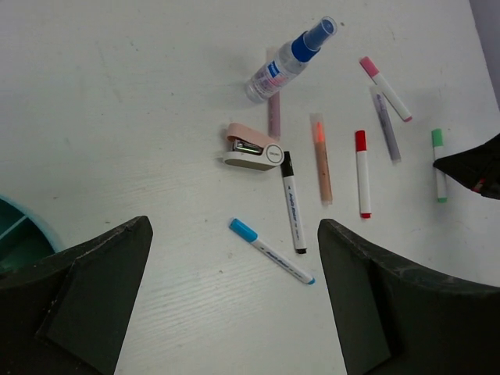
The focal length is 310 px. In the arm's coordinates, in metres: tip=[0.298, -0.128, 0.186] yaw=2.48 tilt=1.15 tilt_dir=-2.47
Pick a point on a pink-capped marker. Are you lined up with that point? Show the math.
Pink-capped marker: at (372, 70)
Spot straight below the gripper: (159, 239)
Gap right in the image ~ 0.294 m
Gap up in the image ~ 0.256 m
Image right, in the arm's axes = (cos(yaw), sin(yaw)) = (cos(2.48), sin(2.48)) = (-0.789, 0.614)
Image up, in the arm's axes = (-sin(yaw), cos(yaw)) = (-0.614, -0.789)
Move = gap right * image right + gap up * image up = 0.294 * (-0.789, 0.614) + 0.256 * (-0.614, -0.789) = (-0.389, -0.021) m
New position = tip + move = (0.298, -0.128) + (-0.389, -0.021) = (-0.091, -0.149) m
Length of the move = sqrt((-0.389)**2 + (-0.021)**2) = 0.390 m
Lined up (within 0.02 m)? 0.390 >= 0.02, so no
